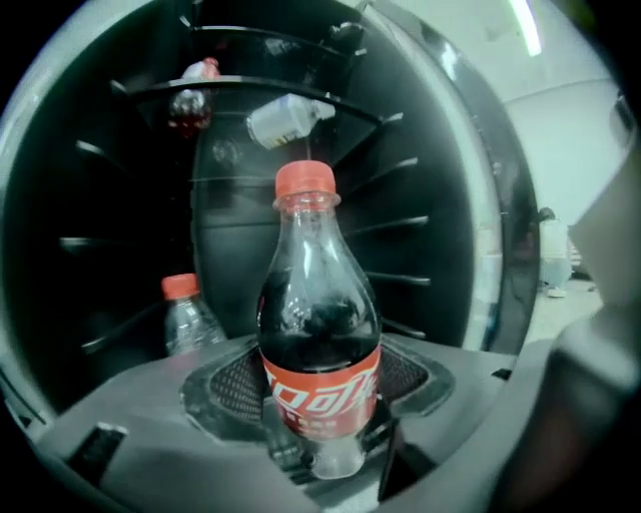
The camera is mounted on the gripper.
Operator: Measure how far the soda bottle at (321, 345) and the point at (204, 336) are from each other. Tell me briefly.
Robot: The distance is about 0.128 metres.
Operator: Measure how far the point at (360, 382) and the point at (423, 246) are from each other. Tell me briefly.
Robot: The distance is about 0.155 metres.
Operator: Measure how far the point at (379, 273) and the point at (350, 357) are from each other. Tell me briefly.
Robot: The distance is about 0.171 metres.
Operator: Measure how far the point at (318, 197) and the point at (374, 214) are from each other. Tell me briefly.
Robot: The distance is about 0.160 metres.
